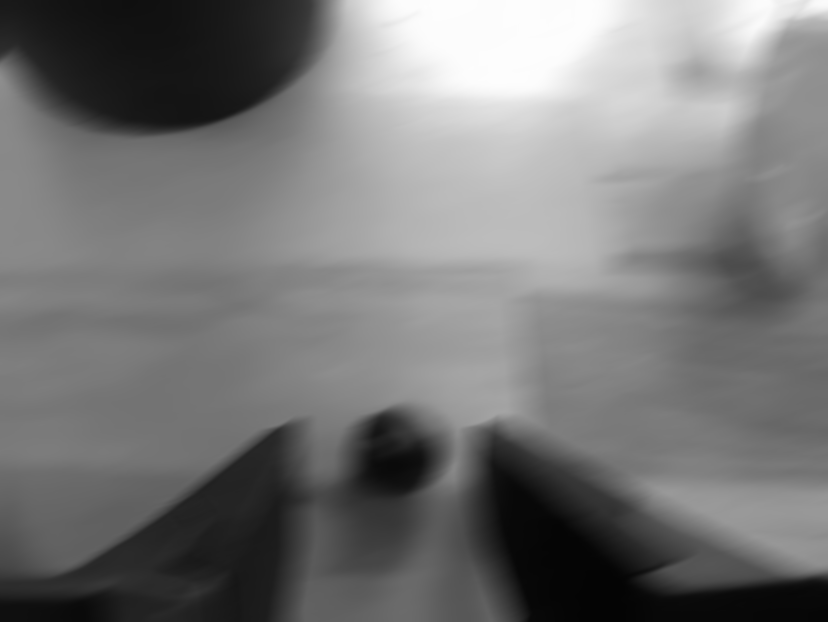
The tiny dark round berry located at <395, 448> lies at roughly ten centimetres from the camera.
